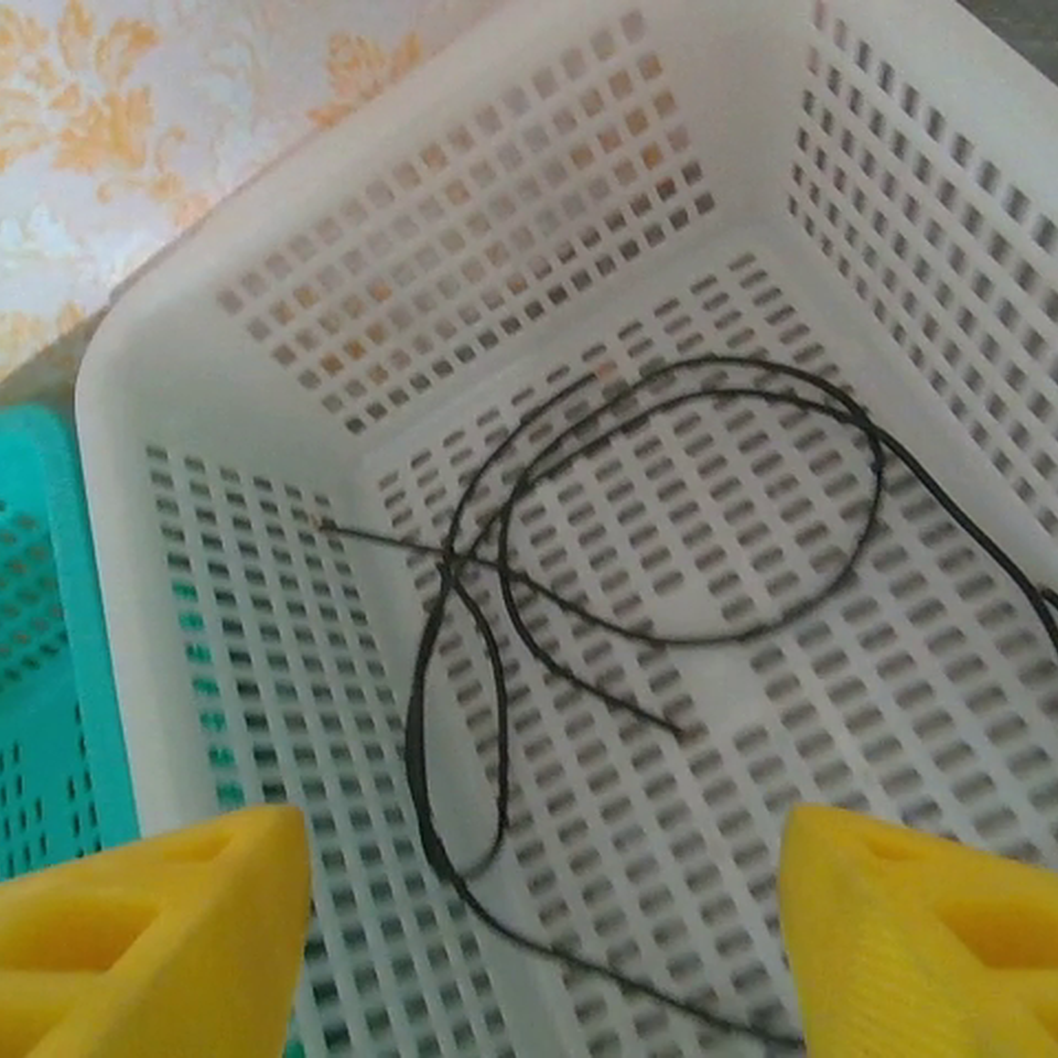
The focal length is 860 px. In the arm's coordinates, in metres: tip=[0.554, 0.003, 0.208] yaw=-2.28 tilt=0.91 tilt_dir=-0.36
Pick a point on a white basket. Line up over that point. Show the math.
White basket: pixel (838, 188)
Where the gripper would land: (793, 859)
Error right in the picture ≈ 0.039 m
Error up in the picture ≈ 0.192 m
Picture right, in the arm's axes = (cos(yaw), sin(yaw)) = (cos(-2.28), sin(-2.28)) = (-0.651, -0.759)
Picture up, in the arm's axes = (-sin(yaw), cos(yaw)) = (0.759, -0.651)
Move = error right × picture right + error up × picture up = 0.039 × (-0.651, -0.759) + 0.192 × (0.759, -0.651) = (0.120, -0.155) m
Target = tip + move = (0.554, 0.003) + (0.120, -0.155) = (0.674, -0.152) m
Distance to move = √(0.120² + (-0.155)²) = 0.196 m
Already lined up (within 0.02 m)? 0.196 ≥ 0.02, so no
